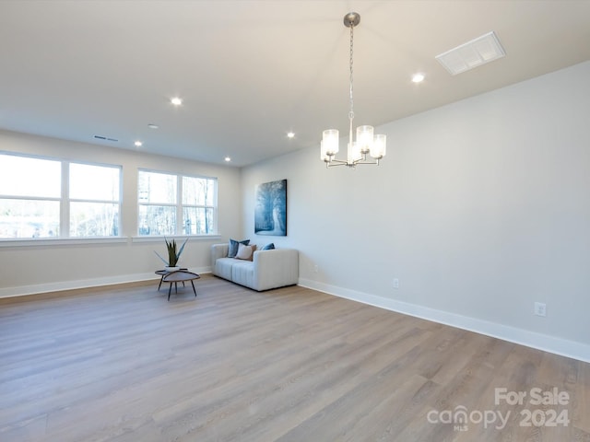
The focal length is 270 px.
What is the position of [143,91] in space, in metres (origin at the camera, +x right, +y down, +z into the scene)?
(-1.66, -1.42, 2.92)

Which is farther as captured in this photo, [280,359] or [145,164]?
[145,164]

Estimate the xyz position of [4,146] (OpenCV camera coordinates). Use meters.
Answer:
(-4.60, -1.17, 4.22)

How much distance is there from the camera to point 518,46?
2.15 m

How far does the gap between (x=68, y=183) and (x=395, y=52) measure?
18.3ft

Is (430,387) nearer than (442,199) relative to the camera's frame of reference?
Yes

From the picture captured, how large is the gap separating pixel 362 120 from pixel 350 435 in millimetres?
3476

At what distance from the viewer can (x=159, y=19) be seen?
74.6 inches

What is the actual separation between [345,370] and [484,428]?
925 millimetres

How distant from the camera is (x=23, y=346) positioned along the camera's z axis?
255 centimetres

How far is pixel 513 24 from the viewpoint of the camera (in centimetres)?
191

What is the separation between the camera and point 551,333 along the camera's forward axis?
8.27 feet

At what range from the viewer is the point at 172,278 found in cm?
424

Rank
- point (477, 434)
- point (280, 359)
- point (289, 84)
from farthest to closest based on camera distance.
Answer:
point (289, 84) > point (280, 359) > point (477, 434)

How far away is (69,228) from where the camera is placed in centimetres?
478

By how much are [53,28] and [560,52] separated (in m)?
4.01

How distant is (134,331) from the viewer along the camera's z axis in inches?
115

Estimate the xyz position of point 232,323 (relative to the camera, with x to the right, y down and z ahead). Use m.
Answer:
(-0.74, 1.22, 3.17)

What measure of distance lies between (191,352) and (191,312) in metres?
1.16

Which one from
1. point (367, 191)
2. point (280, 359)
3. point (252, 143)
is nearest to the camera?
point (280, 359)

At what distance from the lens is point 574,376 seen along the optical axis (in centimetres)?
211

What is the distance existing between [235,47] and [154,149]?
382 cm
